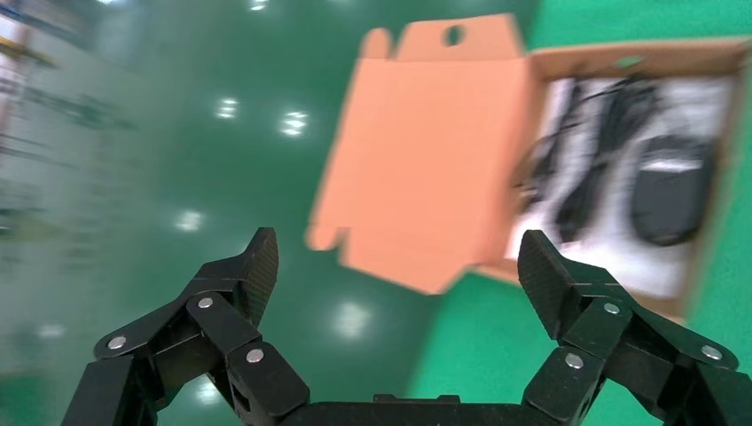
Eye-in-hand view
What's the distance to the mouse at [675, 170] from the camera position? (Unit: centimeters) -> 34.4 centimeters
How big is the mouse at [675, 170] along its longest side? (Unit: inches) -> 4.0 inches
